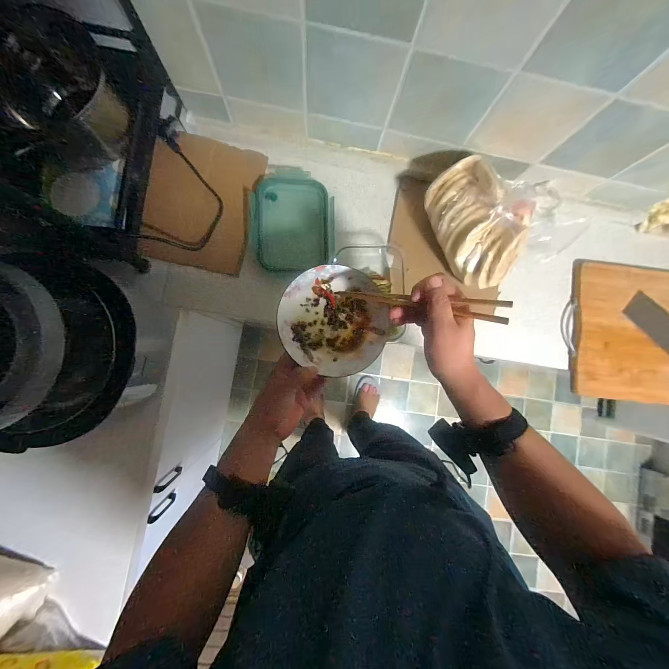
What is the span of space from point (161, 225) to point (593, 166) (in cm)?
86.2

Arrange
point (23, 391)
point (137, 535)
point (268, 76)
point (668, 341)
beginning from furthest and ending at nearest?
point (668, 341) → point (137, 535) → point (268, 76) → point (23, 391)

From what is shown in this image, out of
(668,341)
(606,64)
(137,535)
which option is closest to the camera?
(606,64)

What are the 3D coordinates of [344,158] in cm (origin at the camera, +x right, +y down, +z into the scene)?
(2.2, -37.0, 61.5)

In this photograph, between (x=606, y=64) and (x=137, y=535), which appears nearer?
(x=606, y=64)

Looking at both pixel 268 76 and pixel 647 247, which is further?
pixel 647 247

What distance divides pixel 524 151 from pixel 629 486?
1.751 metres

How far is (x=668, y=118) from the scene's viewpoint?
46.4 cm

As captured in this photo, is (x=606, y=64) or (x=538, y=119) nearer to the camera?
(x=606, y=64)

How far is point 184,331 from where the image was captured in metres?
0.640

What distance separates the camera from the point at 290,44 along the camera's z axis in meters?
0.425

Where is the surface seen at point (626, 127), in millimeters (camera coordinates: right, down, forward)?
(489, -348, 491)

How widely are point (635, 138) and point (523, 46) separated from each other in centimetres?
30.9

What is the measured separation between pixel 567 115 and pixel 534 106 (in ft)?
0.190

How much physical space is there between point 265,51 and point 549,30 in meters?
0.385

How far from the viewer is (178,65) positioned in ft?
1.609

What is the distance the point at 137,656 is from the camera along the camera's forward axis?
0.931 ft

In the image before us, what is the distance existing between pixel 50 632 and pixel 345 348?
0.743 metres

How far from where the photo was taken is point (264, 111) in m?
0.550

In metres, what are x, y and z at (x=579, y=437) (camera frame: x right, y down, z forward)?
(1.240, 0.522, 1.484)

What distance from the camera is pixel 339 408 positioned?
141.4 centimetres

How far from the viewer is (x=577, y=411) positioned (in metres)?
1.461

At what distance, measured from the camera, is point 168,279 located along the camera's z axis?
1.952 ft
